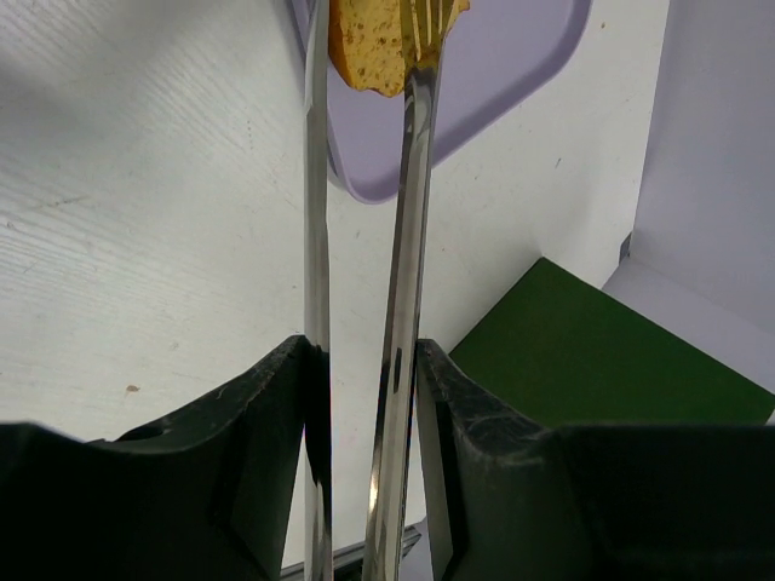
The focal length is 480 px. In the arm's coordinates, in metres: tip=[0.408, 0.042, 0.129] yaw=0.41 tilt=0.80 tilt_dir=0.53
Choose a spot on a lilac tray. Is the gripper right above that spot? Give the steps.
Lilac tray: at (506, 45)
Going straight down, the gripper lands at: (182, 204)
Error right in the image ≈ 0.223 m
Error up in the image ≈ 0.016 m
Image right, in the arm's axes = (cos(yaw), sin(yaw)) = (cos(0.41), sin(0.41)) = (0.917, 0.399)
Image up, in the arm's axes = (-sin(yaw), cos(yaw)) = (-0.399, 0.917)
Move = error right · image right + error up · image up = 0.223 · (0.917, 0.399) + 0.016 · (-0.399, 0.917) = (0.198, 0.104) m
New position = tip + move = (0.408, 0.042) + (0.198, 0.104) = (0.606, 0.146) m
Length of the move = √(0.198² + 0.104²) = 0.224 m
Lined up (within 0.02 m)? 0.224 ≥ 0.02, so no
